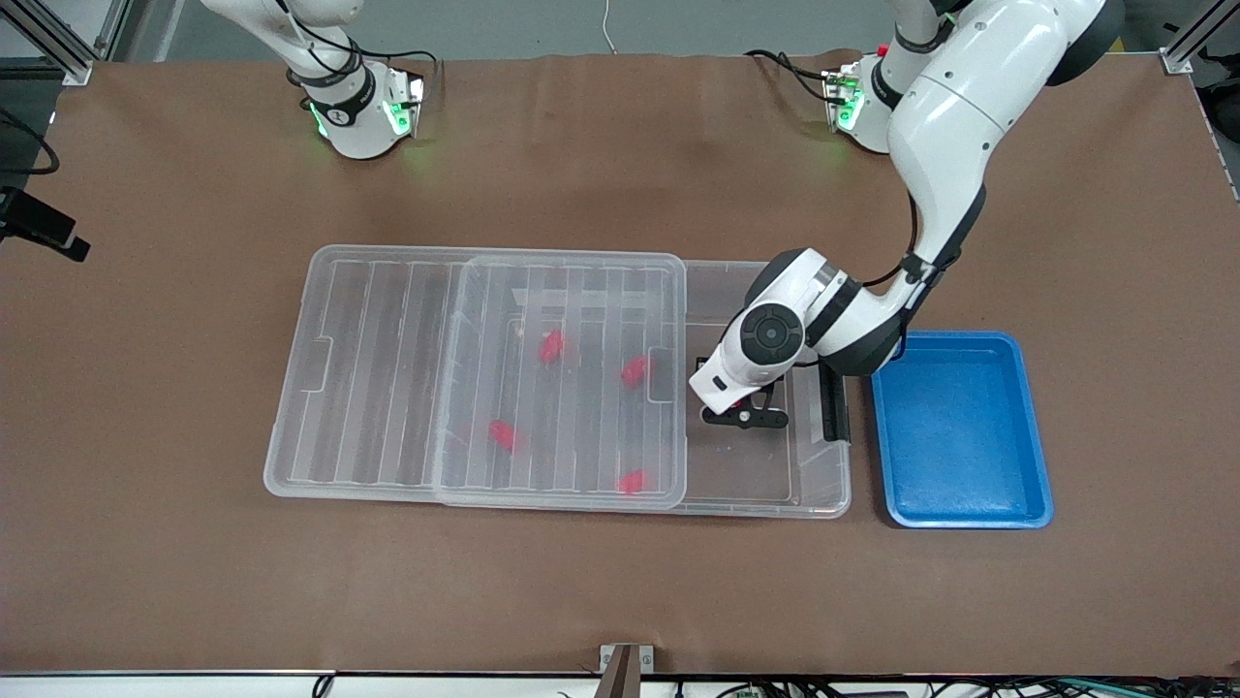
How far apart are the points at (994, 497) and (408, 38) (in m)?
2.560
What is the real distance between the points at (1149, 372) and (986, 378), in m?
0.292
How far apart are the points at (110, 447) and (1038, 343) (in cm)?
166.3
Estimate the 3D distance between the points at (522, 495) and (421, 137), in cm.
84.8
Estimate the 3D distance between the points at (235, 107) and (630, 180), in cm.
87.7
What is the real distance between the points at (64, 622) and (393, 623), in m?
0.525
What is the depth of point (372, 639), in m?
0.985
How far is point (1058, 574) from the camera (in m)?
0.998
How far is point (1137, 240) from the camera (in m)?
1.208
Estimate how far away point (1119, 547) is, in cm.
100.8
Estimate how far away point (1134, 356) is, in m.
1.124
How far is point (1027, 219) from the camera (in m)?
1.229
